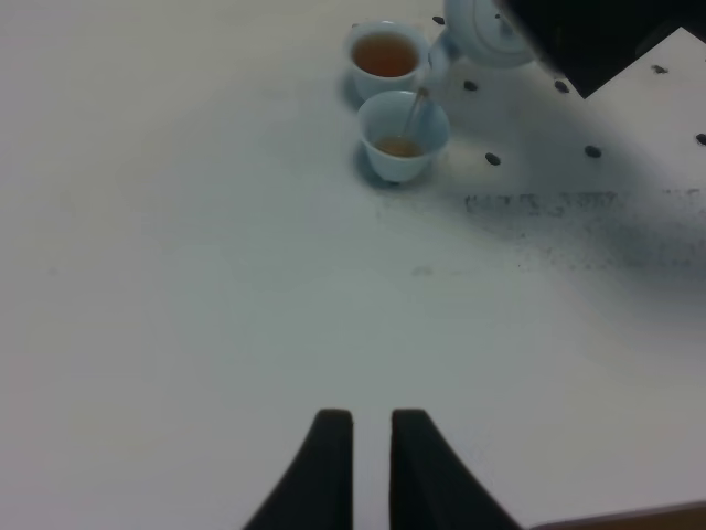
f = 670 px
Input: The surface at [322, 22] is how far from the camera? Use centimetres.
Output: 51.2 cm
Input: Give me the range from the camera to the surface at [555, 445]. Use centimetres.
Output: 34.6 cm
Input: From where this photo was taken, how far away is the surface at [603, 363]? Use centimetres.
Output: 37.6 cm
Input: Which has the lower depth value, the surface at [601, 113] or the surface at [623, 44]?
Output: the surface at [623, 44]
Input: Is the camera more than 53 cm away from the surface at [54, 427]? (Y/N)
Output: N
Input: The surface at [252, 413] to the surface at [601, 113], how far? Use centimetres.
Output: 33.1 cm
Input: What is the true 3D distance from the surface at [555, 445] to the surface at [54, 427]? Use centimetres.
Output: 24.8 cm
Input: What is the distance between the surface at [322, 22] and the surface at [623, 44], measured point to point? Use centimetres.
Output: 26.6 cm
